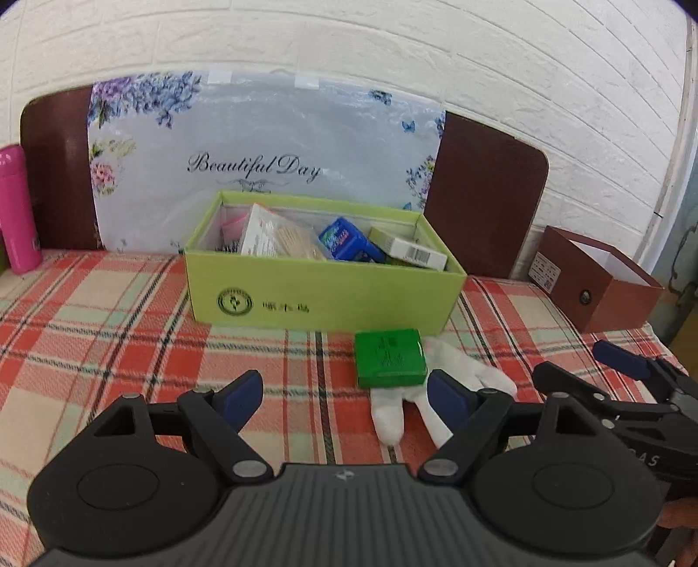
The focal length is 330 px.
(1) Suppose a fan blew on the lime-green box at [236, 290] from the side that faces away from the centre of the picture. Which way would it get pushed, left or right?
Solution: right
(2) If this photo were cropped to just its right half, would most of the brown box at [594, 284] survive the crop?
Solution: yes
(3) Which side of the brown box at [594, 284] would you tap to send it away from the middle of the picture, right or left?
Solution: left
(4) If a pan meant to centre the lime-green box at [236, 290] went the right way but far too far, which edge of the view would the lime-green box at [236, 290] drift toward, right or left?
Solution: right
